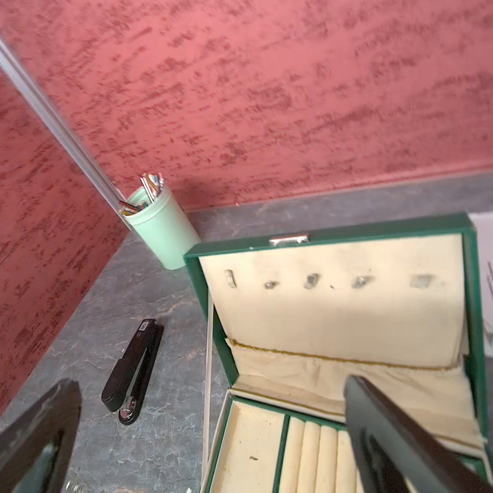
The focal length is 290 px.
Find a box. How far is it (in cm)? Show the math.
Location: (333, 303)
Endpoints: (223, 367), (483, 348)
Span in pixels = √((483 - 223)² + (367 - 348)²) = 261 px
Real span ≈ 23.9 cm
Distance from the camera = focal length × real span / span in pixels = 290 × 23.9 / 261 = 26.6 cm
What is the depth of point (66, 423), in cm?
8.6
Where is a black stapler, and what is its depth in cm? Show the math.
Location: (134, 366)
Endpoints: (116, 363), (150, 376)
Span in pixels = √((150 - 116)² + (376 - 363)²) = 36 px
Real span ≈ 6.2 cm
Distance from the camera = focal length × real span / span in pixels = 290 × 6.2 / 36 = 49.9 cm
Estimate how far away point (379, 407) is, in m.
0.08
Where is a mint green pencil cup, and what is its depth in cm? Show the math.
Location: (159, 223)
Endpoints: (147, 245), (186, 216)
Span in pixels = √((186 - 147)² + (245 - 216)²) = 49 px
Real span ≈ 9.8 cm
Distance from the camera = focal length × real span / span in pixels = 290 × 9.8 / 49 = 58.0 cm
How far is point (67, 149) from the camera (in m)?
0.79
